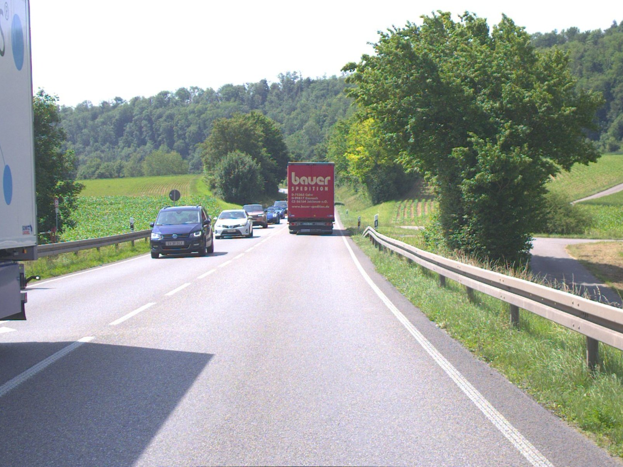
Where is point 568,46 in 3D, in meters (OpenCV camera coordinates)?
(8.84, -6.39, 46.08)

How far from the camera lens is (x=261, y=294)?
2365cm

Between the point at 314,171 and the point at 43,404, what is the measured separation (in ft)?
202

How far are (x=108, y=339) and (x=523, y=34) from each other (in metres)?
33.3

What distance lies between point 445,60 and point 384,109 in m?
2.77

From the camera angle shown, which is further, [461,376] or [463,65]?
[463,65]

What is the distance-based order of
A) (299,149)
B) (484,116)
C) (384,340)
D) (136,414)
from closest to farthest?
(136,414)
(384,340)
(484,116)
(299,149)

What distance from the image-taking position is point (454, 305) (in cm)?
1957

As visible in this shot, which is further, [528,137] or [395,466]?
[528,137]

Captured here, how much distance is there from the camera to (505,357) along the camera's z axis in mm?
13643

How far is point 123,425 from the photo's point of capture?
9.35m

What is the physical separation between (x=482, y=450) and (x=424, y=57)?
3802 centimetres

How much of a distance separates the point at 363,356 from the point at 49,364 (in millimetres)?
3231

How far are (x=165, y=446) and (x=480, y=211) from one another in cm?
3703

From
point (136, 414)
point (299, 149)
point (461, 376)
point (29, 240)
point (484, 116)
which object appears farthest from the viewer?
point (299, 149)

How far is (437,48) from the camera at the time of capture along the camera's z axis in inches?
1787

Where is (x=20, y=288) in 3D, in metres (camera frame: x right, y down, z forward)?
(-3.12, 0.59, 14.30)

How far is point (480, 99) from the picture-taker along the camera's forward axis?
45.1 m

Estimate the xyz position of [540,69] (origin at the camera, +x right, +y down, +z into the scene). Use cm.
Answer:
(796, -568, 4643)

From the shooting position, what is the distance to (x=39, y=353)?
13.9 m

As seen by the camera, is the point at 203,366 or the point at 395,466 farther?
the point at 203,366

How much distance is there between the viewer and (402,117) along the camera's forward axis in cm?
4620

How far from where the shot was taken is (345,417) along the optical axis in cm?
983
